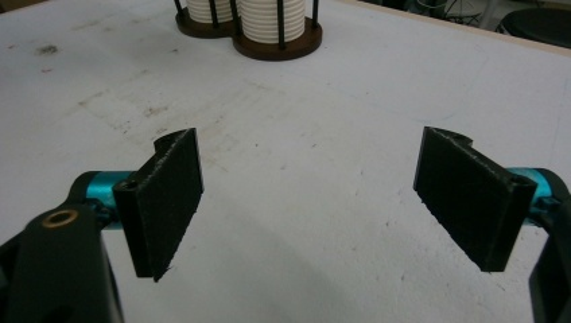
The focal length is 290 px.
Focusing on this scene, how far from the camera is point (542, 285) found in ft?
0.206

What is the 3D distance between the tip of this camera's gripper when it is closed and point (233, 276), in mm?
83

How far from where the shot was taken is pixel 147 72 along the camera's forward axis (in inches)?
12.21

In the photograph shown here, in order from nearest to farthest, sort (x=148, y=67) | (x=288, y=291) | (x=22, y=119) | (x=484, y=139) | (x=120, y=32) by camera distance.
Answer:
1. (x=288, y=291)
2. (x=484, y=139)
3. (x=22, y=119)
4. (x=148, y=67)
5. (x=120, y=32)

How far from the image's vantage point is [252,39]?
32.7 centimetres

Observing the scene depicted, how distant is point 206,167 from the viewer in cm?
21.5

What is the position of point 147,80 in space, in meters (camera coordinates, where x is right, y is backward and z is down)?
(-0.141, -0.299, -0.083)

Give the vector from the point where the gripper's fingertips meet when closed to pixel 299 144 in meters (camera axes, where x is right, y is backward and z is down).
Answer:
(0.002, -0.116, -0.019)

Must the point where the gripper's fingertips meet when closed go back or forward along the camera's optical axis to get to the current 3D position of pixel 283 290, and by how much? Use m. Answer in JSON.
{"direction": "forward", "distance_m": 0.042}

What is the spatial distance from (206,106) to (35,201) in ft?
0.465

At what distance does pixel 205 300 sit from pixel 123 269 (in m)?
0.052

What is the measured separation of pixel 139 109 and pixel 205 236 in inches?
6.02

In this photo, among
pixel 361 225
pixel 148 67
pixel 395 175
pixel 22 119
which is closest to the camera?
pixel 361 225

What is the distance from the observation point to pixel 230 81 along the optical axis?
0.293m

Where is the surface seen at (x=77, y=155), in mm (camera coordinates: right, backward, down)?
(-162, -227, -4)

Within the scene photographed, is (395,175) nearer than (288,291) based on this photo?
No

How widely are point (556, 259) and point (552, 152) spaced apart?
21.4 centimetres

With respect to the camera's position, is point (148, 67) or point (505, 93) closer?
point (505, 93)

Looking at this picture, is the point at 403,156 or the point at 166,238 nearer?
the point at 166,238

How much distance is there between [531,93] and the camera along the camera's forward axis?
0.878ft

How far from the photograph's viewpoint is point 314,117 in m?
0.251

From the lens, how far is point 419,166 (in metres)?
0.111

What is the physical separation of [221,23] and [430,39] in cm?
25.3

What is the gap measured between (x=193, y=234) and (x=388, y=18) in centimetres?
37.3

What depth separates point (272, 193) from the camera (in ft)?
0.648

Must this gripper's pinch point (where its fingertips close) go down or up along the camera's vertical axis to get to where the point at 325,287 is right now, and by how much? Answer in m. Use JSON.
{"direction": "down", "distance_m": 0.060}

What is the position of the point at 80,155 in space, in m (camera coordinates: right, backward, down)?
(-0.160, -0.227, -0.004)
